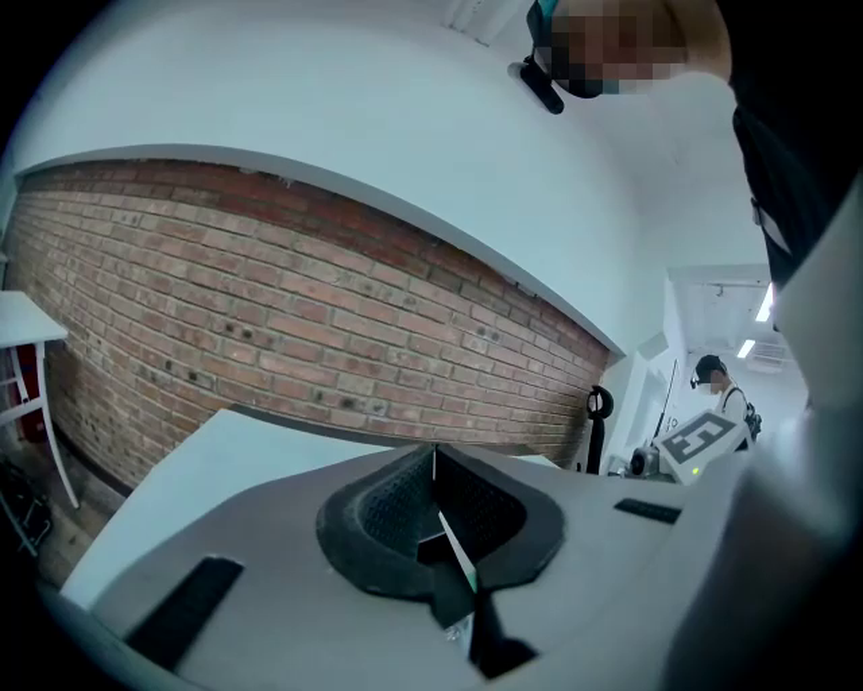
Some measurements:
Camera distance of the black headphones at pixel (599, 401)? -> 921 millimetres from the camera.
